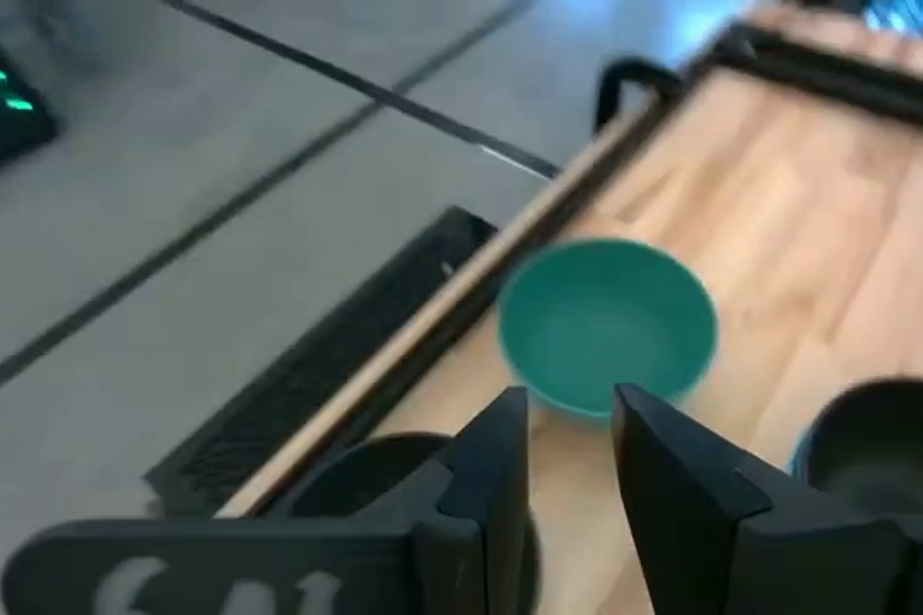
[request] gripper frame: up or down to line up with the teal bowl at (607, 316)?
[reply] Down
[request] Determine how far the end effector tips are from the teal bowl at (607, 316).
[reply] 334 mm
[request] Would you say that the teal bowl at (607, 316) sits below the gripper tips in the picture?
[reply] No
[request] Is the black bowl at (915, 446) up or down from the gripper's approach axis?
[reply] Down
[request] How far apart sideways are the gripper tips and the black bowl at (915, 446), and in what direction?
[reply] Right 232 mm
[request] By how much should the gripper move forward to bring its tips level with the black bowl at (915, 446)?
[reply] 190 mm
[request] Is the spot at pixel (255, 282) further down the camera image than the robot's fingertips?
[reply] No
